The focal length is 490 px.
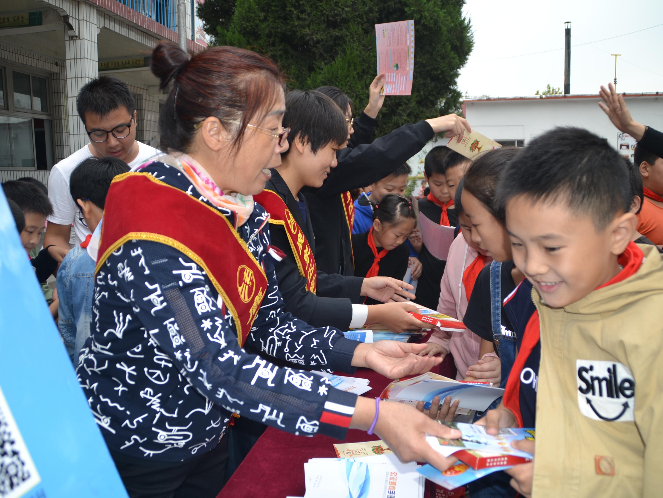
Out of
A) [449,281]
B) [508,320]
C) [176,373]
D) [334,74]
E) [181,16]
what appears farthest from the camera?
[181,16]

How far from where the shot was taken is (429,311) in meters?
2.08

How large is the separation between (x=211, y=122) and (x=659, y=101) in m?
19.4

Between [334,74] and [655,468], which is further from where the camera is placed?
[334,74]

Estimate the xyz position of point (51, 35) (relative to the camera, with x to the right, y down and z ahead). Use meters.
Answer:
(-5.08, -3.87, 8.96)

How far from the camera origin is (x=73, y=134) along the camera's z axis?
22.6 ft

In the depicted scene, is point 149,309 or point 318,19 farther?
point 318,19

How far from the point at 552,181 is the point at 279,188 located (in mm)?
1187

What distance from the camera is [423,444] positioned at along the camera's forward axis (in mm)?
1067

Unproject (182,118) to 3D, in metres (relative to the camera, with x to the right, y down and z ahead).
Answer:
(-0.39, -0.34, 1.28)

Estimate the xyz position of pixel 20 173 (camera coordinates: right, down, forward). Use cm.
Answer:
(-553, -135, 878)

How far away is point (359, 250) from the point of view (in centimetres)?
369

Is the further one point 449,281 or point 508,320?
point 449,281

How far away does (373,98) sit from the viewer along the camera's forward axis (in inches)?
148

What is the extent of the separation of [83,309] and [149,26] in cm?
900

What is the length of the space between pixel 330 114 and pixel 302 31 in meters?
6.55

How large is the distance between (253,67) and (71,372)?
2.92 feet

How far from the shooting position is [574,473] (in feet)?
3.40

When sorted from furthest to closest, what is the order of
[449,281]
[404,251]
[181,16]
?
[181,16] → [404,251] → [449,281]

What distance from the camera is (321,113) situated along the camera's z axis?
7.09 ft

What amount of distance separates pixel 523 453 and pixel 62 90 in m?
11.3

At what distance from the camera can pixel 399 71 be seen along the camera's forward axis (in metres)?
3.81

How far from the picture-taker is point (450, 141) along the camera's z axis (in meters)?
2.73
